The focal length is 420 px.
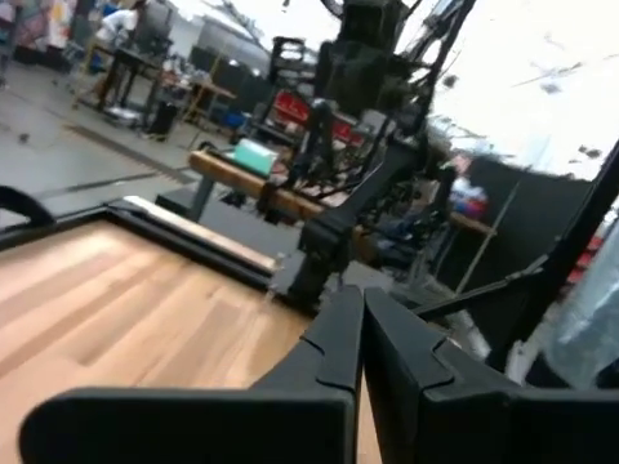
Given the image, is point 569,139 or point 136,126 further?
point 136,126

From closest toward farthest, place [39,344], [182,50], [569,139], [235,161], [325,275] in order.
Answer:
[39,344] < [325,275] < [235,161] < [569,139] < [182,50]

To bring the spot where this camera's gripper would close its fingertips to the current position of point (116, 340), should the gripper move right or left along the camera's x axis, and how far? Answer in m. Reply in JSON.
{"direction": "left", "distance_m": 0.218}

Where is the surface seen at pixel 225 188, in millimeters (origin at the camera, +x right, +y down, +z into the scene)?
(-351, -180, 1771)

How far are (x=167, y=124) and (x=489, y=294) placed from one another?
18.480 ft

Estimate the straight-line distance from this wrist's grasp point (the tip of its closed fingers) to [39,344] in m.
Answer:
0.399

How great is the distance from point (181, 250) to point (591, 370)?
2.414 metres

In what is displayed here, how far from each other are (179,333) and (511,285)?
20.69 inches

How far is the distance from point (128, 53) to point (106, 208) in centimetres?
559.3

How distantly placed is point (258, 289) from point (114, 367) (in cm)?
33.2

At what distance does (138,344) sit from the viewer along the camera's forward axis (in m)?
0.455

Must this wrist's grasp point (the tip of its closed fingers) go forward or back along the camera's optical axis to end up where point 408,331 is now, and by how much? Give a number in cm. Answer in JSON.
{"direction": "back", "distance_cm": 3.3}

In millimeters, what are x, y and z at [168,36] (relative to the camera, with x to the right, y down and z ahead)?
(-1801, -2501, 5419)

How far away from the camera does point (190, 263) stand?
707 millimetres

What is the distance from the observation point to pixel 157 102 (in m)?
5.588

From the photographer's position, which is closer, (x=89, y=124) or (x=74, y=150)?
(x=74, y=150)

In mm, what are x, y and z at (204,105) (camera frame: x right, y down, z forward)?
(-1379, -1675, 5581)

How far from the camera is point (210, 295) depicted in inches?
24.81

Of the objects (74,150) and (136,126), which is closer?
(74,150)

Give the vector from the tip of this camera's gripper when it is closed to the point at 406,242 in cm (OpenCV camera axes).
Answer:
(43.7, 3.1, 180.5)

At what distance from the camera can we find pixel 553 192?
3418 millimetres

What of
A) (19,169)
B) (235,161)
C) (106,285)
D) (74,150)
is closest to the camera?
(106,285)

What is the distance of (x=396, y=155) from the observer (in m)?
0.794

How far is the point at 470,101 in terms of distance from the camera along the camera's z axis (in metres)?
4.759

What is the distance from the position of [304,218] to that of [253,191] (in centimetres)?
23.9

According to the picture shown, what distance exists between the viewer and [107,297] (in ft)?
1.681

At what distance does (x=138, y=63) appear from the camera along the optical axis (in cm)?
549.6
